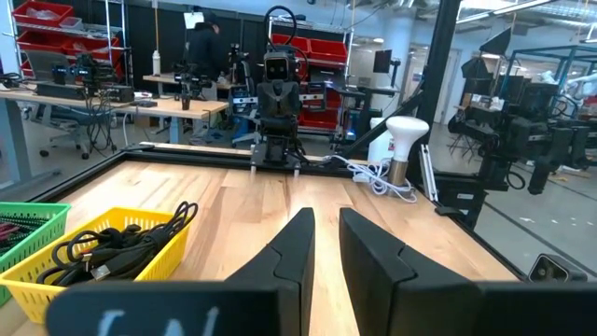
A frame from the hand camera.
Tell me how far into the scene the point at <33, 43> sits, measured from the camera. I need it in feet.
approx. 13.6 feet

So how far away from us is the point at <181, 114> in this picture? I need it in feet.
approx. 5.9 feet

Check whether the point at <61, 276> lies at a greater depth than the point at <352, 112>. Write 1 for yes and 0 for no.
0

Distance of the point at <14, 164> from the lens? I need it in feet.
approx. 7.7 feet

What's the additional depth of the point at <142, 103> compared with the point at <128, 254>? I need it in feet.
approx. 5.3 feet

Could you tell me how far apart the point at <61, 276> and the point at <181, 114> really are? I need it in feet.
approx. 5.5 feet

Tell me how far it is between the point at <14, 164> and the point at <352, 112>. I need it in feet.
approx. 10.5 feet

